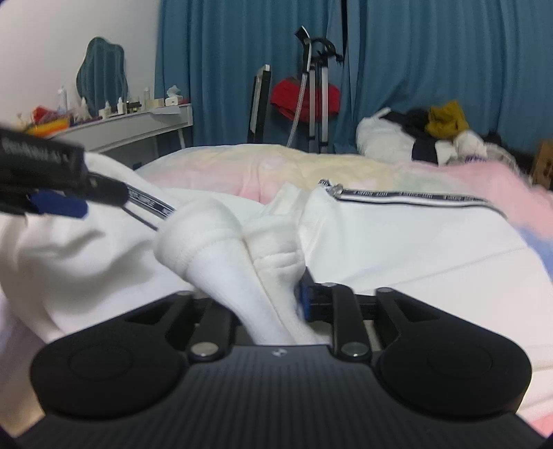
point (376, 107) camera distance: 132 centimetres
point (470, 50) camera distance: 95 centimetres
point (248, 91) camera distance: 160 centimetres
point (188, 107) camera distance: 172 centimetres
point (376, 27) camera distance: 113 centimetres
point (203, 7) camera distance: 139 centimetres
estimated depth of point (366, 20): 114 centimetres
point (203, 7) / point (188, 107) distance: 85 centimetres
